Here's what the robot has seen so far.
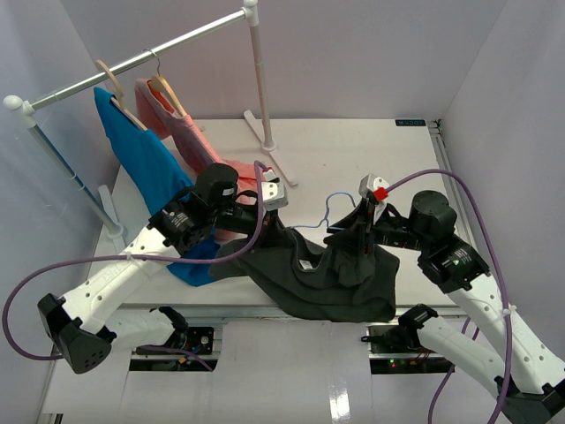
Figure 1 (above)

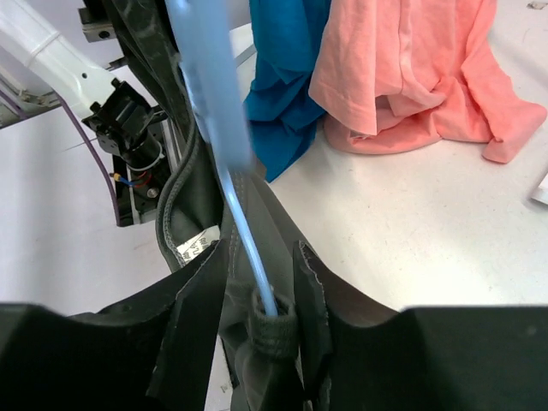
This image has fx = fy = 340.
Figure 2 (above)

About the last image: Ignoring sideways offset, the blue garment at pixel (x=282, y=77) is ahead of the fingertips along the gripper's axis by 30.3 centimeters.
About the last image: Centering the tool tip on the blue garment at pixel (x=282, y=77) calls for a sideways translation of 1.5 centimeters to the right.
